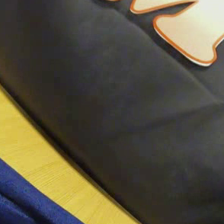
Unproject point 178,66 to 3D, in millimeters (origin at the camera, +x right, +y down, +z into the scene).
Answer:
(112, -96, 419)

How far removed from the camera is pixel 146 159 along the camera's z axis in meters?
0.454

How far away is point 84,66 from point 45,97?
11.3cm

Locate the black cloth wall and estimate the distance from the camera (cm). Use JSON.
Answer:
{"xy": [209, 152], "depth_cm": 40.8}

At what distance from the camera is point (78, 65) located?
48.4cm

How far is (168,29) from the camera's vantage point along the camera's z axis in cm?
42.3

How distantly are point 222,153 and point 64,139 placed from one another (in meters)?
0.327

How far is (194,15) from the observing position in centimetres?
41.3

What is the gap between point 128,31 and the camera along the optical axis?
17.48 inches

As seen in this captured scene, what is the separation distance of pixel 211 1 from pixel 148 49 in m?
0.170

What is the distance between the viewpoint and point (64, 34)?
49.2 centimetres

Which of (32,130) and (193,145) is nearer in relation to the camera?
(193,145)

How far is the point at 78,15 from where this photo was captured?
0.477m

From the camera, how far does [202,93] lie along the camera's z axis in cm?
40.7

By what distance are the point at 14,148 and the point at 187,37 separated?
393 mm

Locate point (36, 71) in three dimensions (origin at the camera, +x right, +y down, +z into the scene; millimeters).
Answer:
(-170, -110, 526)

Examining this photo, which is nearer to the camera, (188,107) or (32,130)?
(188,107)
